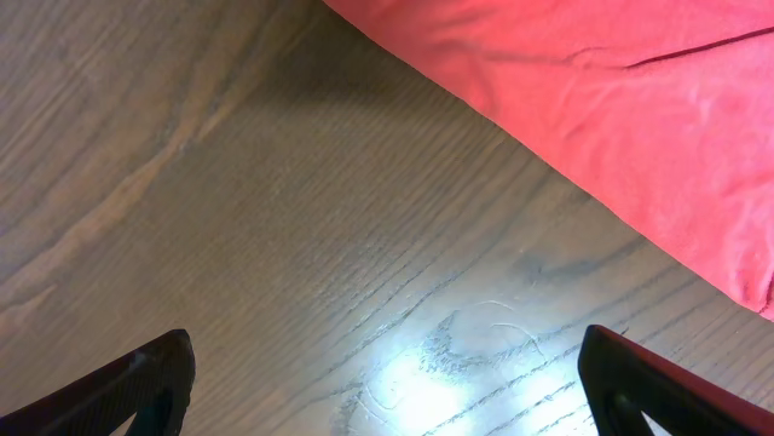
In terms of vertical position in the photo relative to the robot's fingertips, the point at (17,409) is further down.
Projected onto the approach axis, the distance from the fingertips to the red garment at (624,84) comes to 15 centimetres.
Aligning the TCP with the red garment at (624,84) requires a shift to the right.
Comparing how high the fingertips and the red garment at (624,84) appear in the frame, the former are lower.
